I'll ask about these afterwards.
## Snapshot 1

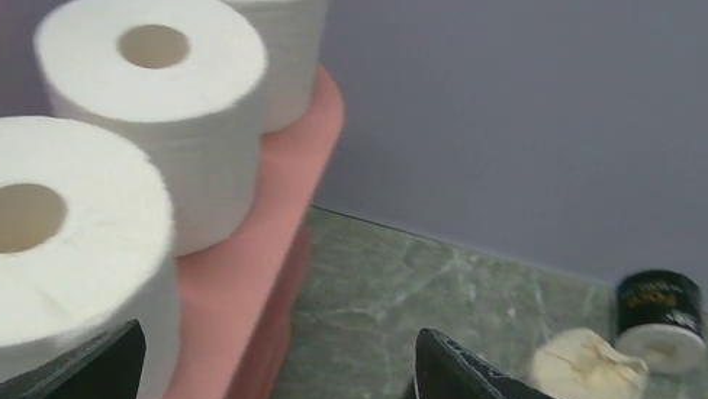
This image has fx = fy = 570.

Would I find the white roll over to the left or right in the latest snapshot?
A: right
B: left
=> B
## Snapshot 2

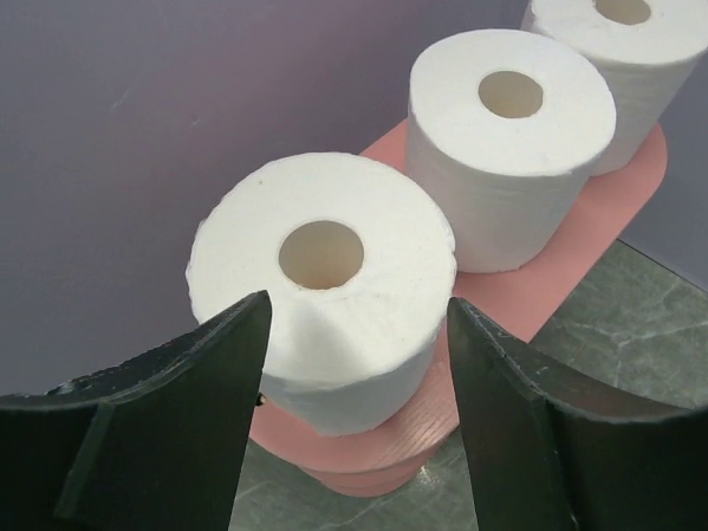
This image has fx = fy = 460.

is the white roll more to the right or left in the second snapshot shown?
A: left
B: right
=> B
